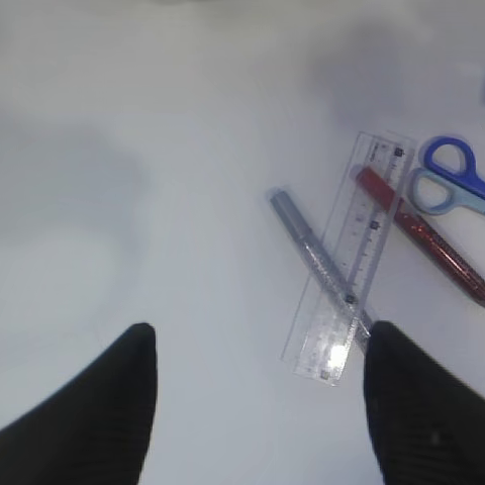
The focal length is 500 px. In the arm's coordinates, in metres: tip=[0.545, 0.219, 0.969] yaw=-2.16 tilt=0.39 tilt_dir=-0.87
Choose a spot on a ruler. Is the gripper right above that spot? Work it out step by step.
Ruler: at (324, 327)
Where the gripper would land: (221, 278)
Gap right in the image ≈ 0.068 m
Gap up in the image ≈ -0.032 m
Image right, in the arm's axes = (cos(yaw), sin(yaw)) = (cos(-2.16), sin(-2.16)) = (-0.556, -0.831)
Image up, in the arm's axes = (-sin(yaw), cos(yaw)) = (0.831, -0.556)
Move = gap right × image right + gap up × image up = 0.068 × (-0.556, -0.831) + (-0.032) × (0.831, -0.556) = (-0.064, -0.039) m
Goal = tip + move = (0.545, 0.219) + (-0.064, -0.039) = (0.481, 0.180) m
Distance to move = √((-0.064)² + (-0.039)²) = 0.075 m
Lined up (within 0.02 m)? 0.075 ≥ 0.02, so no
